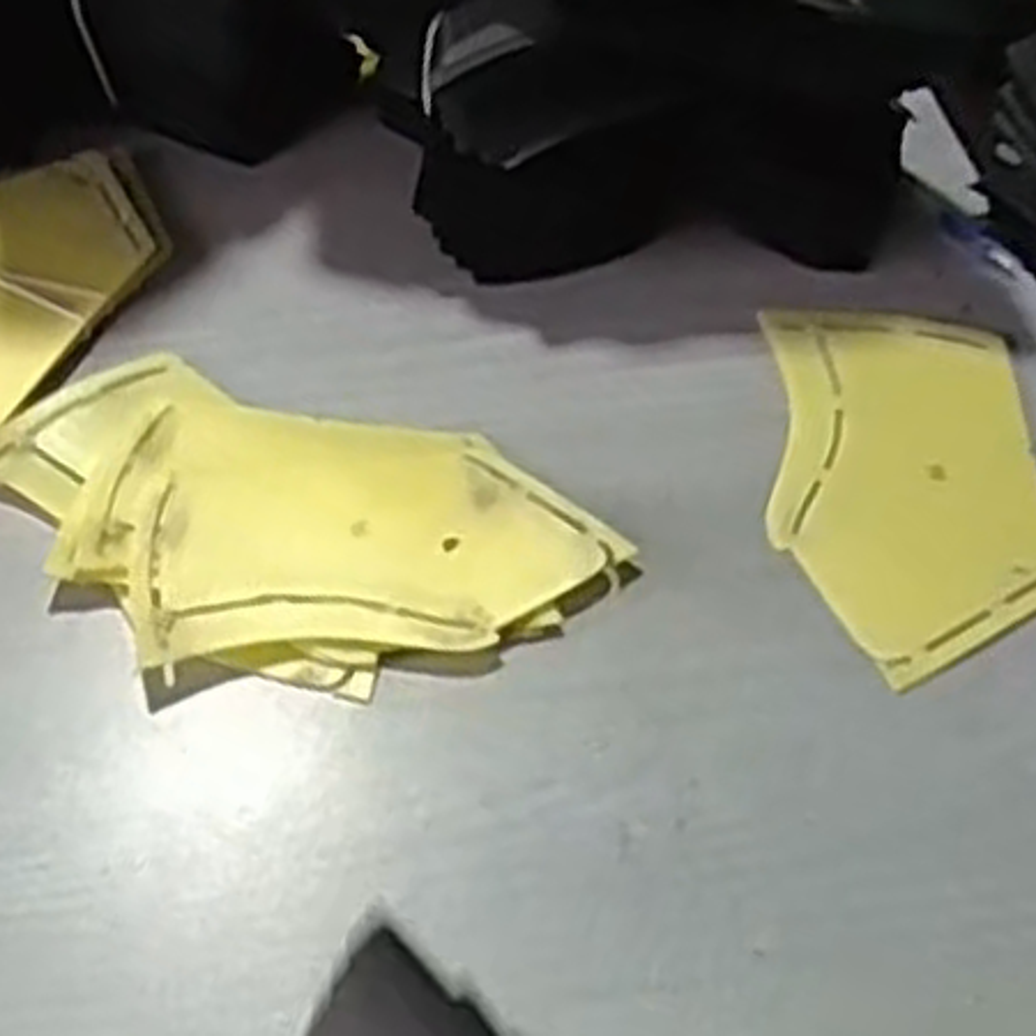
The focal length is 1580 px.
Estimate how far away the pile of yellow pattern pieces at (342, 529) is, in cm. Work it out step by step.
Opposite edges: (76, 488), (616, 571)
Physical size ≈ 15.6 cm
Size in the image = √((616 − 76)² + (571 − 488)²) = 546 px
Distance = focal length × physical size / size in the image = 1580 × 15.6 / 546 = 45.1 cm
